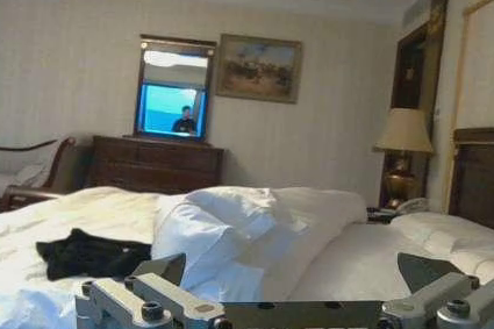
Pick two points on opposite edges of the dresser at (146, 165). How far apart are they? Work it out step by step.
True span ≈ 111.2 cm
Edges: (92, 161), (220, 171)
Span in the image = √((220 − 92)² + (171 − 161)²) = 128 px
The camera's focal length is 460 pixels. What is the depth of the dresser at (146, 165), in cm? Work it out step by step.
Depth = focal length × true span ÷ span in the image = 460 × 111.2 ÷ 128 = 399.6 cm
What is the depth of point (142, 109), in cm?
439.2
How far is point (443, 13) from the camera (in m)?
3.342
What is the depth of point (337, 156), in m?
4.494
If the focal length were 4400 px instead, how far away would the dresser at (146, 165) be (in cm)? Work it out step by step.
Depth = focal length × true span ÷ span in the image = 4400 × 111.2 ÷ 128 = 3822.5 cm
